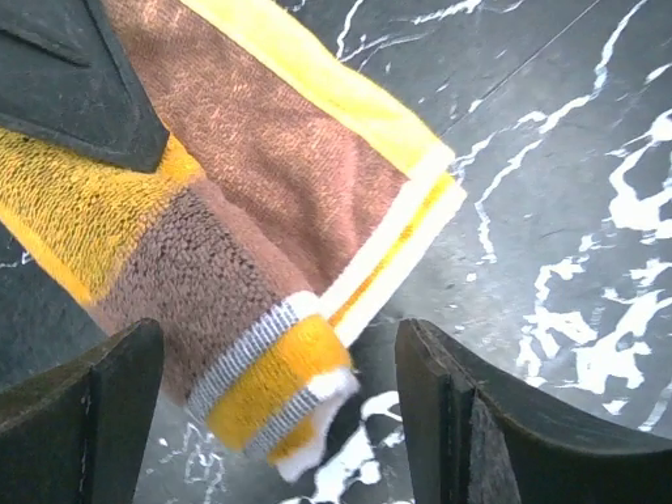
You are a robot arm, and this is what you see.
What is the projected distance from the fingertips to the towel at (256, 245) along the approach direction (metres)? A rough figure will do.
0.02
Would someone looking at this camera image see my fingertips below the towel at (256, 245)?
yes
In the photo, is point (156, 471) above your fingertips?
no
